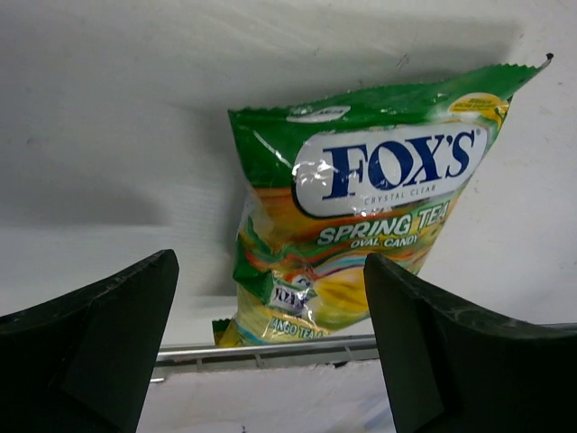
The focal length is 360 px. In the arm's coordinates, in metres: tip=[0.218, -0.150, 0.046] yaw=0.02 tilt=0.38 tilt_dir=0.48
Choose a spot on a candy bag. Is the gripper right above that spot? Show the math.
Candy bag: pixel (357, 173)
Spot straight below the gripper: (266, 254)
Gap right in the picture ≈ 0.035 m
Gap up in the picture ≈ 0.037 m
Picture right, in the arm's axes = (cos(yaw), sin(yaw)) = (cos(0.02), sin(0.02)) = (1.000, 0.020)
Picture up, in the arm's axes = (-sin(yaw), cos(yaw)) = (-0.020, 1.000)
Move = gap right × picture right + gap up × picture up = 0.035 × (1.000, 0.020) + 0.037 × (-0.020, 1.000) = (0.034, 0.038) m
Target = tip + move = (0.218, -0.150) + (0.034, 0.038) = (0.252, -0.112) m
Length of the move = √(0.034² + 0.038²) = 0.051 m
Lined up (within 0.02 m)? 0.051 ≥ 0.02, so no
